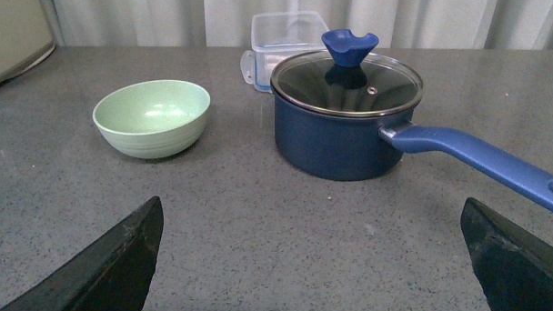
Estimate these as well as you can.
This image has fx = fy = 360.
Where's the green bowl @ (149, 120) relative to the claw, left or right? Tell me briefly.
From what I can see, left.
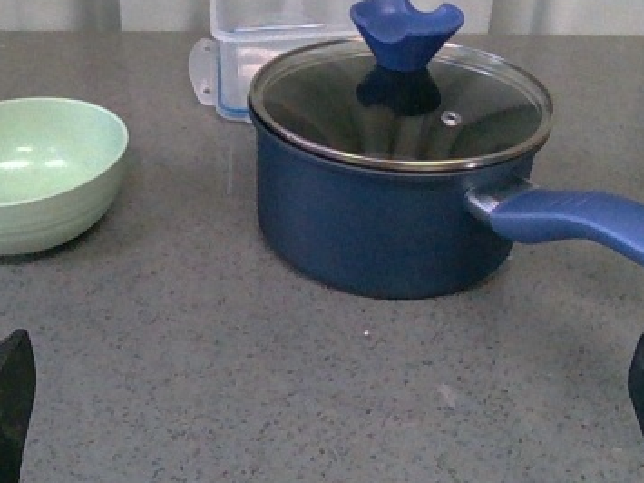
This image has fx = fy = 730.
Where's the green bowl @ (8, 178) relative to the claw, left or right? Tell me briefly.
From what I can see, left.
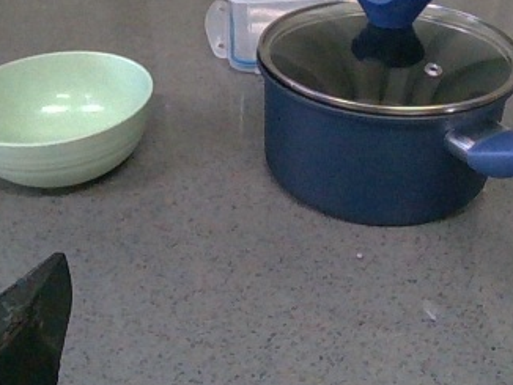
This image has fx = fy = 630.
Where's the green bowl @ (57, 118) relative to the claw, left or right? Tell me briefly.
From what I can see, left.
